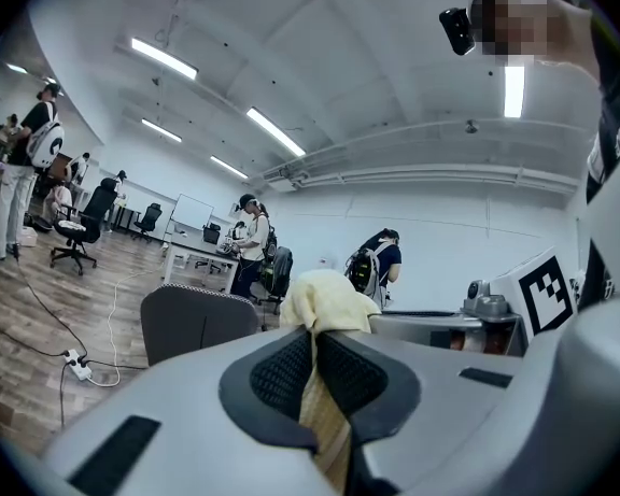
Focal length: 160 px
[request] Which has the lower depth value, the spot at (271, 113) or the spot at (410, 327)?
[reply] The spot at (410, 327)
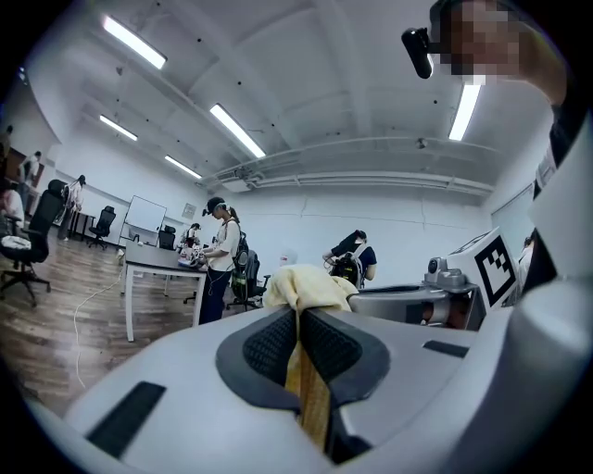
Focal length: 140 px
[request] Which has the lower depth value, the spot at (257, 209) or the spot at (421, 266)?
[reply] The spot at (421, 266)
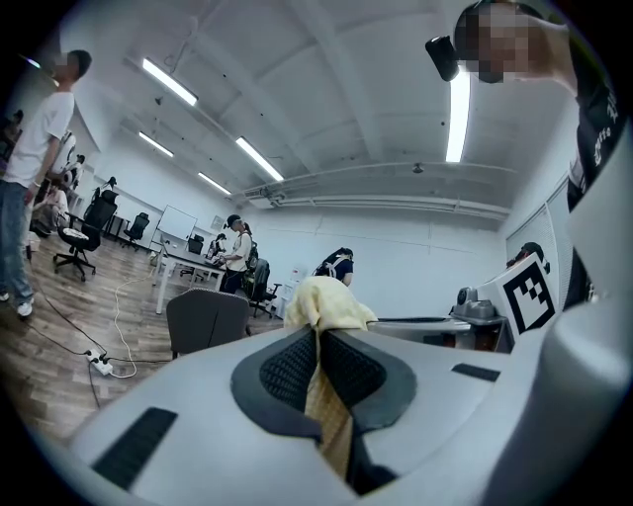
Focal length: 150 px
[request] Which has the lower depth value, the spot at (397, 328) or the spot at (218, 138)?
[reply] The spot at (397, 328)
